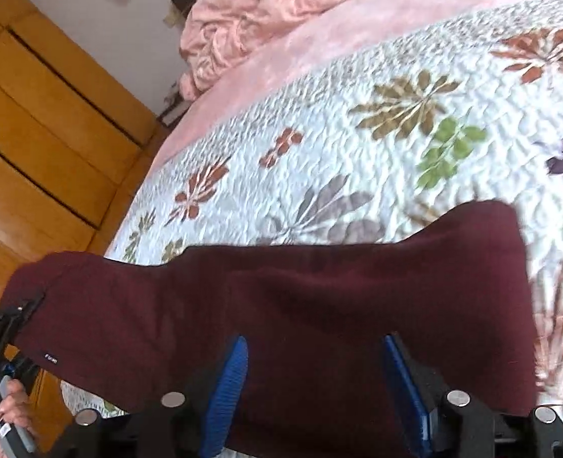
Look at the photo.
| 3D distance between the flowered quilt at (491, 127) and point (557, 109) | 0.077 m. |
